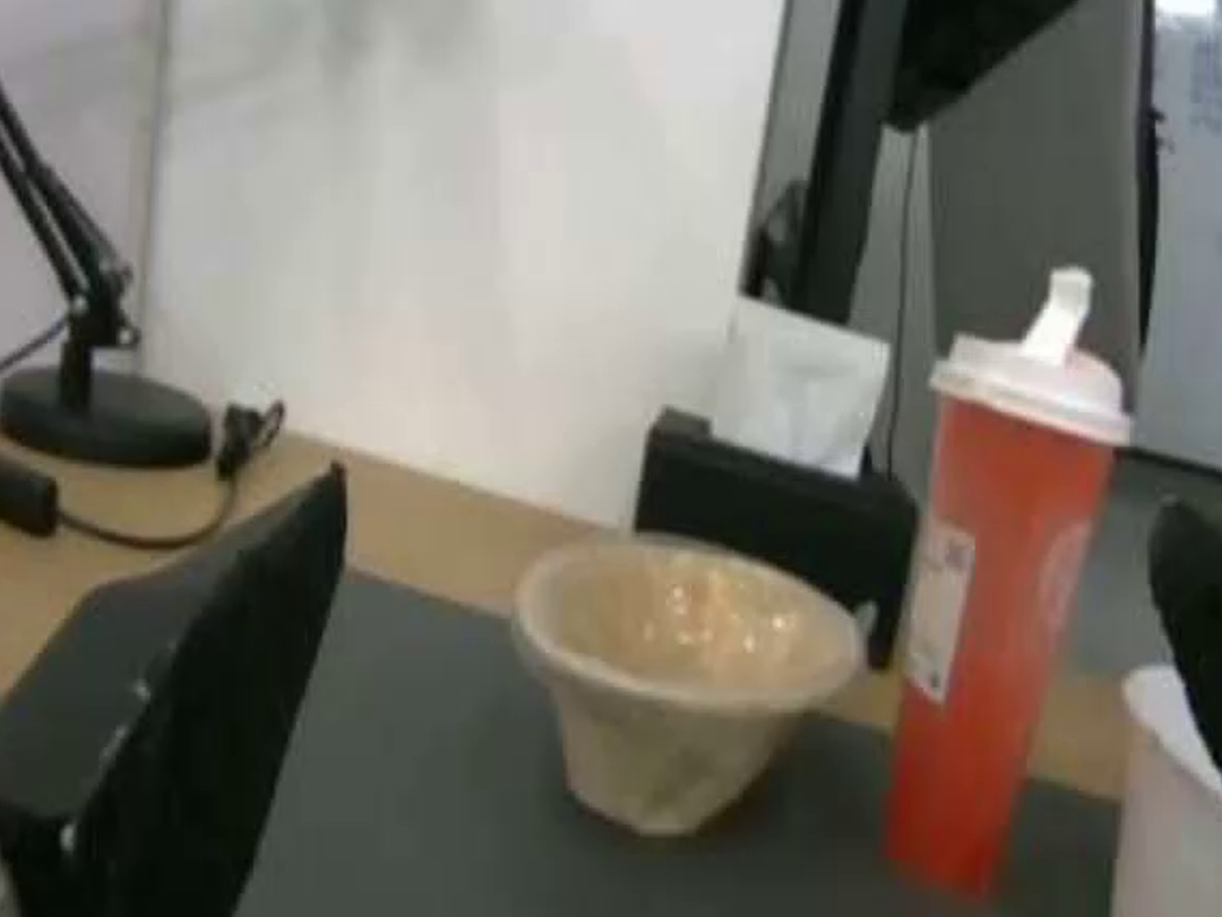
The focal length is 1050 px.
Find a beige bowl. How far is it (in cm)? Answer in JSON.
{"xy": [690, 707], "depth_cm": 40.6}
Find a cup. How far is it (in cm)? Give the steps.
Pixel: (1034, 421)
Endpoints: (915, 570), (1077, 587)
Size in the image = √((1077 − 915)² + (587 − 570)²) = 163 px
True size ≈ 6.9 cm
Depth = focal length × true size ÷ size in the image = 1050 × 6.9 ÷ 163 = 44.4 cm
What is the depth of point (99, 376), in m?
0.816
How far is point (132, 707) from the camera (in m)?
0.085
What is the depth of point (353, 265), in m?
0.920
